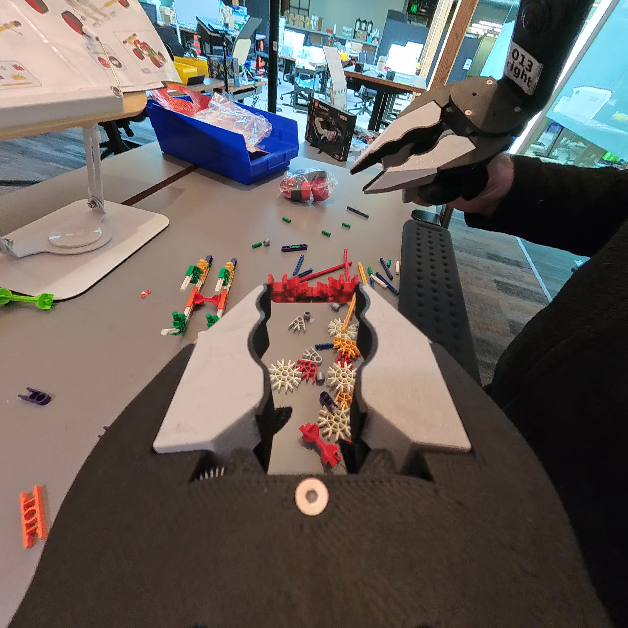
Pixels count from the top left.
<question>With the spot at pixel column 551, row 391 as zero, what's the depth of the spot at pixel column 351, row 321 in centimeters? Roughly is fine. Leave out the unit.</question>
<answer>15</answer>
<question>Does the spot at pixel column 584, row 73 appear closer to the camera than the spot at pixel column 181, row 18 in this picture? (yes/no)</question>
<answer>Yes</answer>
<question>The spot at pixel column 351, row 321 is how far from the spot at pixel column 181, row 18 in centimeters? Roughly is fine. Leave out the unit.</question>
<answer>699</answer>
